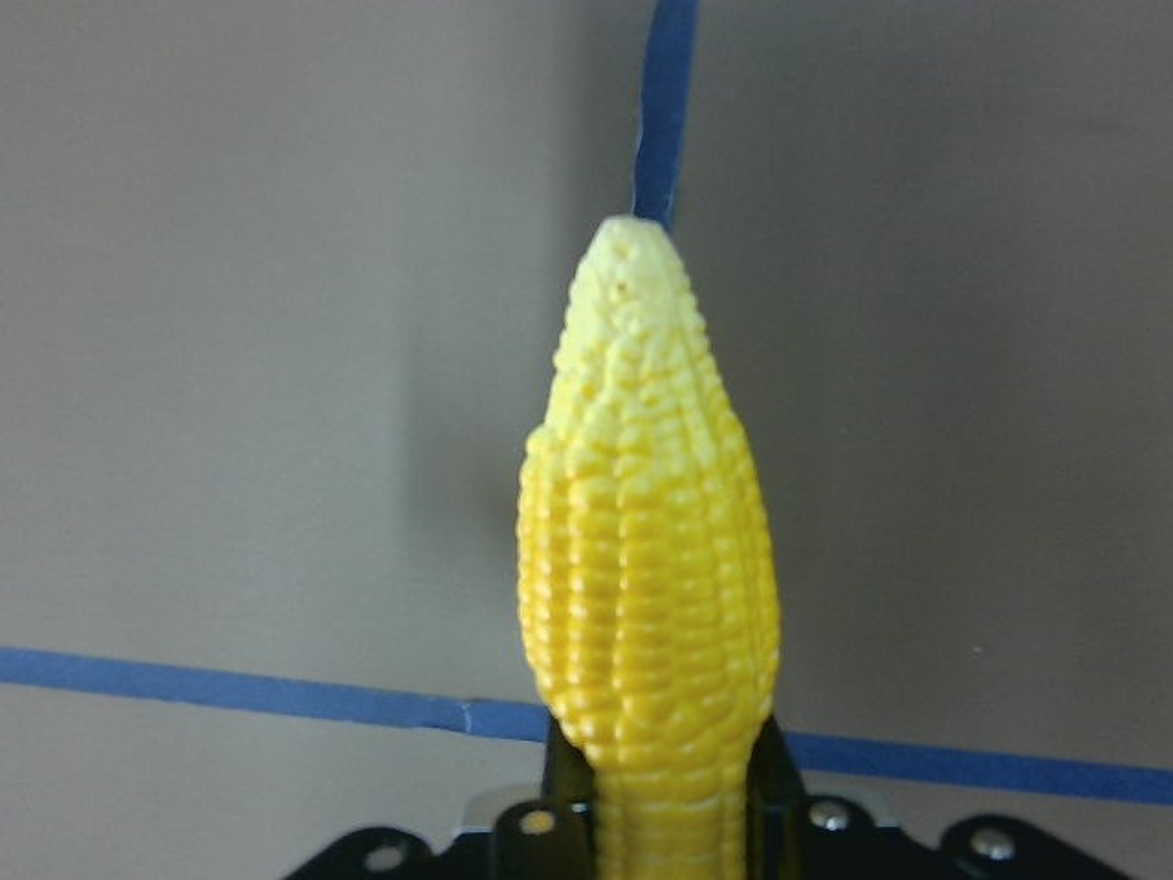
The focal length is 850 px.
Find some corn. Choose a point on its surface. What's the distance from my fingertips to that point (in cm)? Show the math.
Where the fingertips would meet: pixel (657, 748), depth ≈ 16.0 cm
Corn: pixel (646, 560), depth ≈ 12.6 cm
Forward = object depth − fingertip depth = 12.6 − 16.0 = -3.4 cm
Right of the fingertips ≈ -0.4 cm
Down from the fingertips ≈ -4.0 cm
Distance = √(forward² + right² + down²) = √((-3.4)² + (-0.4)² + (-4.0)²) = 5.3 cm
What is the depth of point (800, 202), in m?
0.195
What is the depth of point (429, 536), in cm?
21.2
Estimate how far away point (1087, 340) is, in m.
0.198
